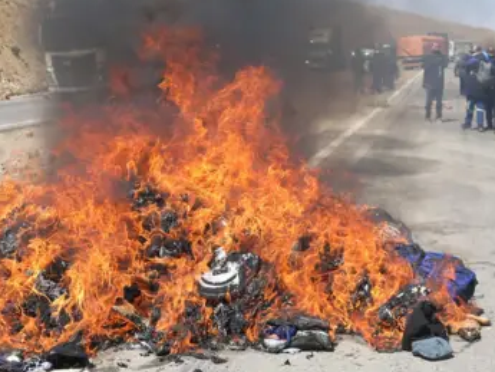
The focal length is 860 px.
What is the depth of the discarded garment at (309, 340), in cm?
504.3
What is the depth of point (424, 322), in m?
5.094
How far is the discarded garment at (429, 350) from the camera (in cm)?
493.8
